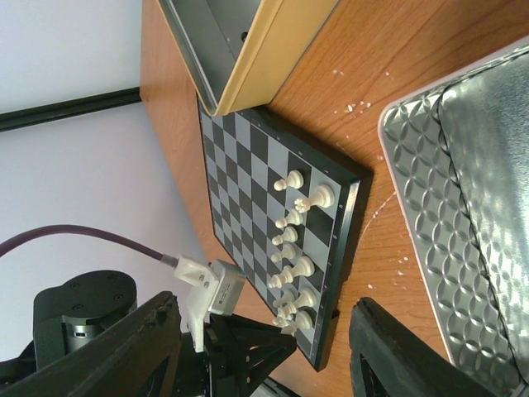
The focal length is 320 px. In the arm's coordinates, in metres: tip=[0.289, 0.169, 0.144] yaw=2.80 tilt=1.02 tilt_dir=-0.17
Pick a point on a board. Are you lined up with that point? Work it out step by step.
Board: at (252, 148)
Spot straight below the gripper: (508, 177)
Offset right in the picture ≈ -0.214 m
Offset up in the picture ≈ -0.072 m, after correcting for the viewing angle (in raw pixels, the point is above the landing spot)
Picture right, in the arm's axes = (cos(yaw), sin(yaw)) = (cos(2.80), sin(2.80)) = (-0.942, 0.335)
Picture up, in the arm's axes = (-sin(yaw), cos(yaw)) = (-0.335, -0.942)
Move = offset right × picture right + offset up × picture up = -0.214 × (-0.942, 0.335) + (-0.072) × (-0.335, -0.942) = (0.226, -0.004) m
Goal = tip + move = (0.289, 0.169) + (0.226, -0.004) = (0.515, 0.165) m
Distance to move = √(0.226² + (-0.004)²) = 0.226 m
Lined up (within 0.02 m)? 0.226 ≥ 0.02, so no
